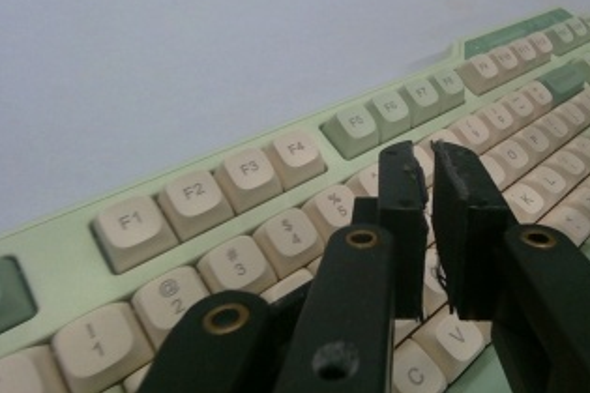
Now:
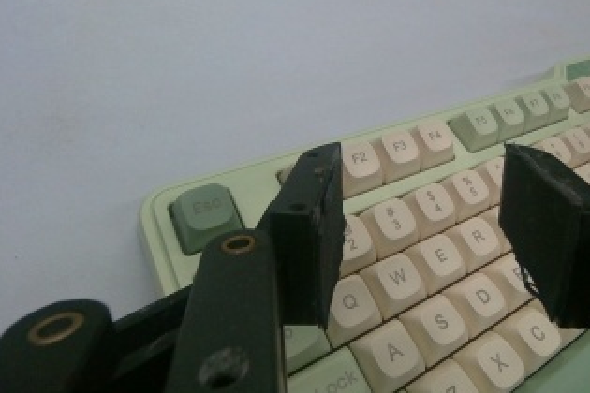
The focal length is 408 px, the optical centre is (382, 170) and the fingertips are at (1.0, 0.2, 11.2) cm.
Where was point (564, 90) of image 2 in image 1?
[457, 73]
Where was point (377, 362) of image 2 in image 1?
out of view
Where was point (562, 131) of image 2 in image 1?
[455, 121]
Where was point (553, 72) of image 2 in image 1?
[450, 51]
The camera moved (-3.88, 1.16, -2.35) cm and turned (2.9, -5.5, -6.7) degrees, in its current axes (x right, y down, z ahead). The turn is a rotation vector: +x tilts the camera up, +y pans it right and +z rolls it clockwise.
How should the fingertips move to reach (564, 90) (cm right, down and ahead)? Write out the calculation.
Match in image 1: (457, 73)
Lens distortion: small
Corrected for the turn = (457, 73) rotated by (-2.9, 5.5, 6.7) degrees = (507, 104)
Disparity in x = 507 - 564 = -57 px
Pixels from centre = 507 - 382 = 125 px
Depth = (focal length * move right - pixels from centre * move ahead) / disparity = (408 * (-3.88) - 125 * (-2.35)) / (-57) = (-1583.04 - (-293.75)) / (-57) = -1289.29 / (-57) = 22.6 cm
Right of the camera = (x - centre x) * depth / focal length = (564 - 382) * 22.6 / 408 = 10.1 cm
Down from the camera = (y - centre y) * depth / focal length = (90 - 170) * 22.6 / 408 = -4.4 cm
From the fingertips = (right, down, depth) - fingertips = (10.1, -4.4, 22.6) - (1.0, 0.2, 11.2) = (9.1, -4.6, 11.4) cm
Between the fingers? no
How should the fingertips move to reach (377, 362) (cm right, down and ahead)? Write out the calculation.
Match in image 1: out of view, so can't triangulate
Depth ≈ 11.7 cm
Right of the camera = (x - centre x) * depth / focal length = (377 - 382) * 11.7 / 408 = -0.1 cm
Down from the camera = (y - centre y) * depth / focal length = (362 - 170) * 11.7 / 408 = 5.5 cm
From the fingertips = (right, down, depth) - fingertips = (-0.1, 5.5, 11.7) - (1.0, 0.2, 11.2) = (-1.1, 5.3, 0.5) cm
Between the fingers? no
